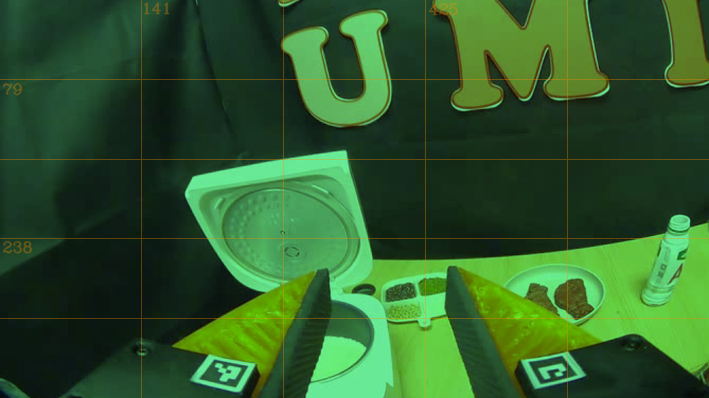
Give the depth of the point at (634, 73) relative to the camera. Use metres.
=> 0.489 m
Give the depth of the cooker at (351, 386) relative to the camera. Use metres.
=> 0.331 m
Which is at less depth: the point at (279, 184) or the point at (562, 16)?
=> the point at (279, 184)
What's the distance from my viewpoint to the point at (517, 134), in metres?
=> 0.678 m
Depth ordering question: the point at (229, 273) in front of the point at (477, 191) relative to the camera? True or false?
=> false
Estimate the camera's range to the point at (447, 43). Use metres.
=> 0.656 m
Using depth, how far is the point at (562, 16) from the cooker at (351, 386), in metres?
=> 0.816 m
